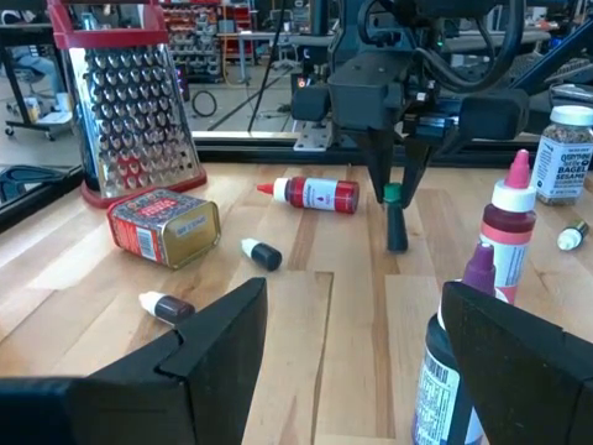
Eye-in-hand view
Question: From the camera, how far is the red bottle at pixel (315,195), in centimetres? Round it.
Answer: I'd say 45 cm.

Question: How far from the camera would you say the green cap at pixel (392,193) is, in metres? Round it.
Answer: I'd say 0.35 m.

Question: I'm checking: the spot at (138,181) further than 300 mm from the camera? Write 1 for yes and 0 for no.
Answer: 1

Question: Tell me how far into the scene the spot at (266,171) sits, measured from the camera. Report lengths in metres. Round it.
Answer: About 0.59 m from the camera.

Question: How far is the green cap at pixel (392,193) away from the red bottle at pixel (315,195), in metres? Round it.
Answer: ~0.11 m

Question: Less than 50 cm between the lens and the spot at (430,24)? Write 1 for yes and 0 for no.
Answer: 1

